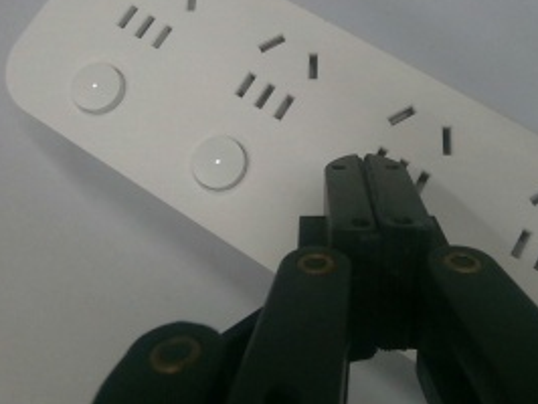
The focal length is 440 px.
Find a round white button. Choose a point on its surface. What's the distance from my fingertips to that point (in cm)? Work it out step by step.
Where the fingertips would meet: at (347, 189), depth: about 11.2 cm
Round white button: at (98, 81), depth: about 12.2 cm
Forward = object depth - fingertip depth = 12.2 - 11.2 = 1.0 cm
Right of the fingertips: about -6.9 cm
Down from the fingertips: about -2.9 cm
Total distance = sqrt(forward^2 + right^2 + down^2) = sqrt(1.0^2 + (-6.9)^2 + (-2.9)^2) = 7.6 cm
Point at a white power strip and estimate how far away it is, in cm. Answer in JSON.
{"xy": [201, 83], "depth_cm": 12.1}
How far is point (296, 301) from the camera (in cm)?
6.1
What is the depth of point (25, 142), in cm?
15.4
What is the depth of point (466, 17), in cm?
15.7
